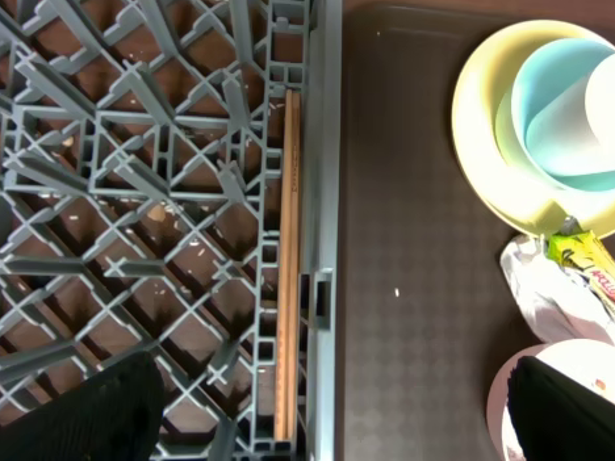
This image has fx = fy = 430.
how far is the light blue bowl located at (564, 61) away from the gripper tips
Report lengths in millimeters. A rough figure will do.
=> 323
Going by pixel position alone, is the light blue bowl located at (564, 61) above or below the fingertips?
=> above
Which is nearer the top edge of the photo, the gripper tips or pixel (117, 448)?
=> the gripper tips
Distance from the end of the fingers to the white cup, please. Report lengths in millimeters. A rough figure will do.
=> 263
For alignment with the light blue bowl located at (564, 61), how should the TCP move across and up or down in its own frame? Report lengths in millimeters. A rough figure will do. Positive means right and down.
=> 172, -43
